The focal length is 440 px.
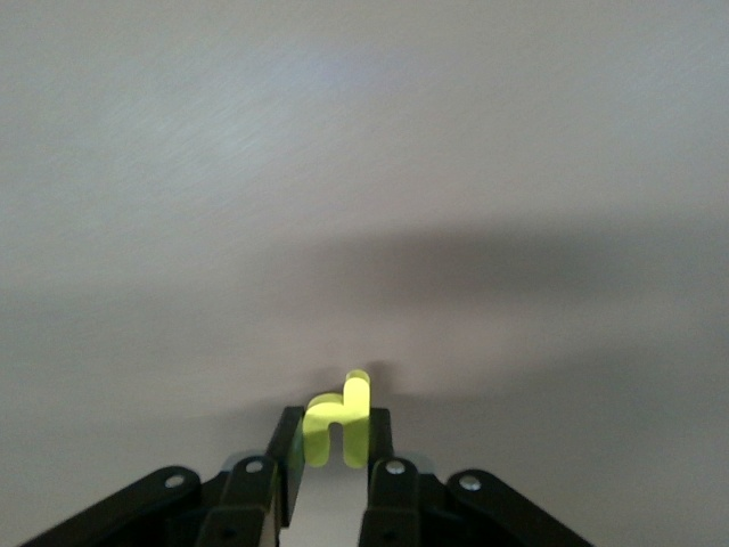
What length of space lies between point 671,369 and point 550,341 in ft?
0.157

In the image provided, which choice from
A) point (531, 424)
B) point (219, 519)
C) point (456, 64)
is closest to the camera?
point (219, 519)

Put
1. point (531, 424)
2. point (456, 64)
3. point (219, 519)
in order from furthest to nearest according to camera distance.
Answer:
point (531, 424), point (456, 64), point (219, 519)

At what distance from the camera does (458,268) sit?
0.163 metres

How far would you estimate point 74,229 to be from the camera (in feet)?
0.546

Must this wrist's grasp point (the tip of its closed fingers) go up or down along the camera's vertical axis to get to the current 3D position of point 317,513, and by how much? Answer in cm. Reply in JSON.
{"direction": "down", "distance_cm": 3.9}

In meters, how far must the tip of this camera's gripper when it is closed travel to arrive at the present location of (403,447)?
0.029

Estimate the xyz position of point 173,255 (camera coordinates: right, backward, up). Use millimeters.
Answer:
(-73, -167, 7)

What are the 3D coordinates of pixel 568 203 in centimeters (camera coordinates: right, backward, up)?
(7.2, -15.8, 2.6)

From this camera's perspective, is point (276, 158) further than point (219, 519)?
Yes

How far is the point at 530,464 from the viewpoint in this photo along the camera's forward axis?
0.574 feet

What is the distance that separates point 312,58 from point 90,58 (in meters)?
0.080

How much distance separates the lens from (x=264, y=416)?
176 millimetres

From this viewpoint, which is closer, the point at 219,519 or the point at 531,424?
the point at 219,519

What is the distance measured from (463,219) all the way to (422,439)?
8.8 centimetres

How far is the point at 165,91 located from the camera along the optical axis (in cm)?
15.7

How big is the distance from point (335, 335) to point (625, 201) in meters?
0.117

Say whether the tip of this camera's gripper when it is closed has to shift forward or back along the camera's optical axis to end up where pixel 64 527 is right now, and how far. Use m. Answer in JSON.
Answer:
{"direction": "back", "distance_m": 0.068}

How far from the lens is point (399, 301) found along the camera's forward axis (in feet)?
0.545

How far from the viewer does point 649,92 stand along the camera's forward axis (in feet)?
0.494

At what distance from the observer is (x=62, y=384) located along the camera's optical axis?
17.7cm

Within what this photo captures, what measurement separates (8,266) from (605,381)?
0.235m

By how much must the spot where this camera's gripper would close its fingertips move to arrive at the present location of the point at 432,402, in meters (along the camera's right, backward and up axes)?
(0.036, -0.008, 0.010)

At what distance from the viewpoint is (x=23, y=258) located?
0.169 m

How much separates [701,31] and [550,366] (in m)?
0.126

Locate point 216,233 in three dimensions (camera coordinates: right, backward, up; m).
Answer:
(-0.056, -0.165, 0.016)
